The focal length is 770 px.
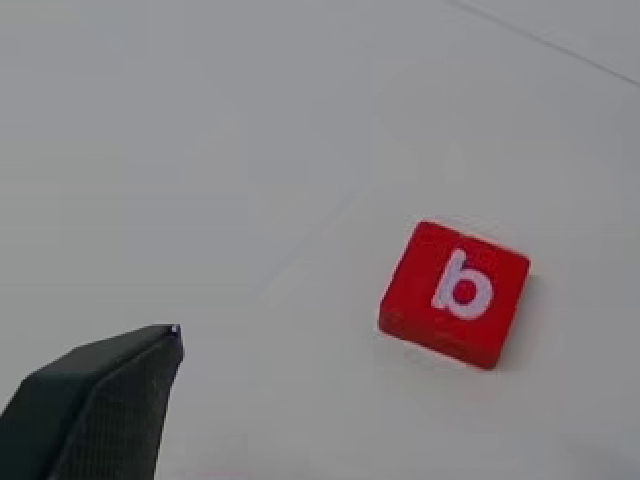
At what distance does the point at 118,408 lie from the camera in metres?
0.081

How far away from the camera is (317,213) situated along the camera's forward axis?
232 millimetres

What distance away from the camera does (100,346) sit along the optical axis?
0.094m

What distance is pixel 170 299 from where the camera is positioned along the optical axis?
212mm

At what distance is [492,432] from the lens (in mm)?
188

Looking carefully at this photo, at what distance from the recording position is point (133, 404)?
0.283 feet

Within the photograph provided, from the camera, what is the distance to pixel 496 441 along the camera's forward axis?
0.610 ft
